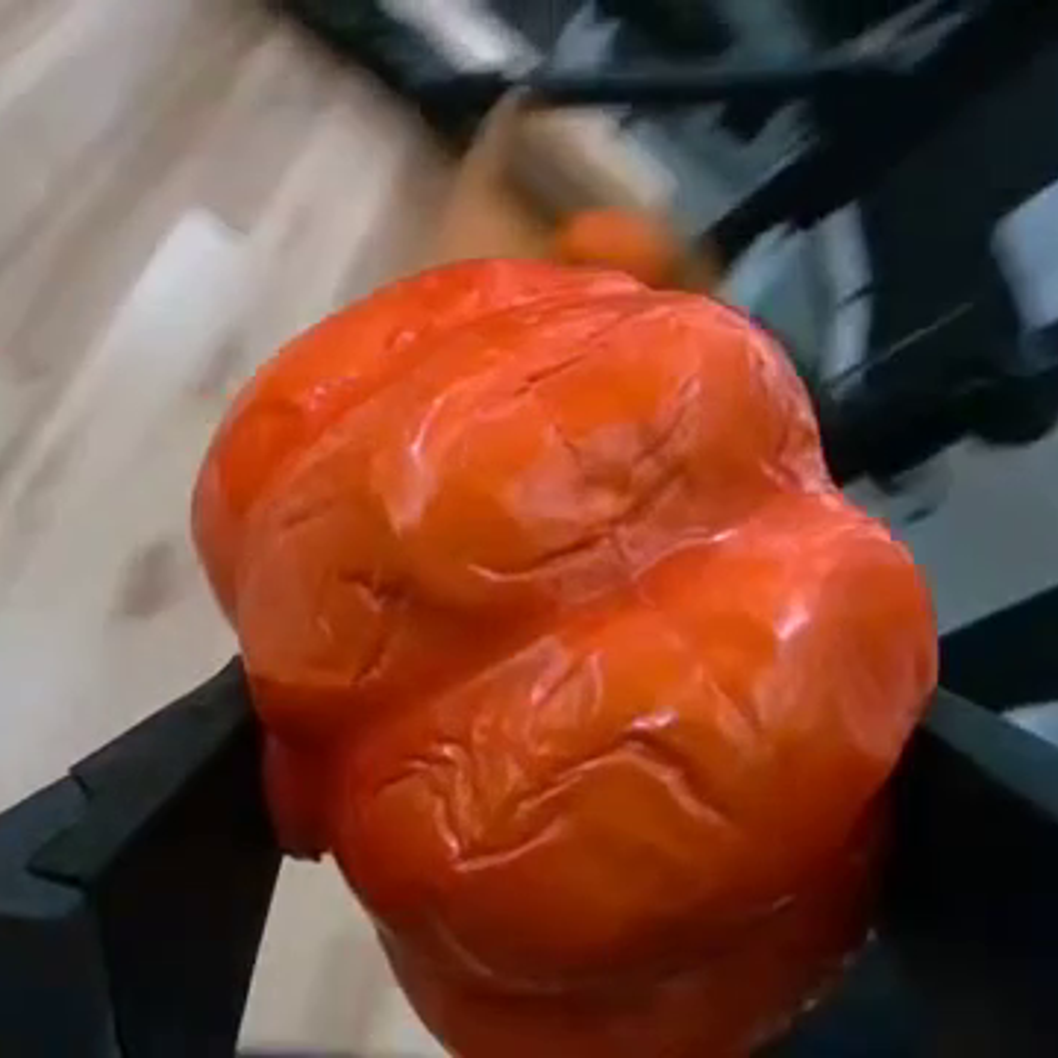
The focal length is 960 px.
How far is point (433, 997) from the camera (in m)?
0.086
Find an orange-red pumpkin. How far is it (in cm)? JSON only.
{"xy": [580, 615], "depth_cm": 7.8}
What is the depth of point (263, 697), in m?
0.083
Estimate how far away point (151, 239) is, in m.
0.454
